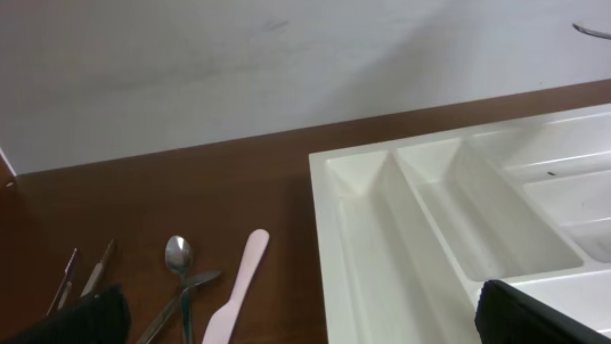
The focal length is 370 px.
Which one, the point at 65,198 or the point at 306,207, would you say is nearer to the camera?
the point at 306,207

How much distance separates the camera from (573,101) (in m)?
0.54

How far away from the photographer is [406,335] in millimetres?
275

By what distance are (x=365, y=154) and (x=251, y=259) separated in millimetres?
168

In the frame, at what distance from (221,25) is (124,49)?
15.5cm

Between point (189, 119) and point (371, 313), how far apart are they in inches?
17.50

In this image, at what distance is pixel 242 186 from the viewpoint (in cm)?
49.3

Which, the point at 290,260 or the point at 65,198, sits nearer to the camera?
the point at 290,260

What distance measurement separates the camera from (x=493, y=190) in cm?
35.4

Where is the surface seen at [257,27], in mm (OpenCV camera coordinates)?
(-72, -215, 552)

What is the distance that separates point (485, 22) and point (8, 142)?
0.81 metres

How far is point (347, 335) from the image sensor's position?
22.1 centimetres

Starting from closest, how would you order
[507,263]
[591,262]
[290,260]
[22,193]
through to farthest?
[591,262]
[507,263]
[290,260]
[22,193]

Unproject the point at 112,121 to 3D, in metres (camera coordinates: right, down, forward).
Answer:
(-0.320, -0.084, 0.611)

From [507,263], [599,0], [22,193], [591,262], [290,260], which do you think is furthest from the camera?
[22,193]

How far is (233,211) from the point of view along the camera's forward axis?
0.45 metres

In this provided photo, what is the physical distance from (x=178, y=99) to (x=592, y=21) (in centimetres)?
65.0

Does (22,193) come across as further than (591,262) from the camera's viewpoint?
Yes

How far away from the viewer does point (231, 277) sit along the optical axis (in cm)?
35.1

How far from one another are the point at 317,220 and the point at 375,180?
133 mm

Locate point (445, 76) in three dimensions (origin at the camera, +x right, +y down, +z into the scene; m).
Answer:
(0.223, -0.152, 0.590)

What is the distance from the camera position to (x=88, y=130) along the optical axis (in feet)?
2.03

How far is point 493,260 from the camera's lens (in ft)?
1.04
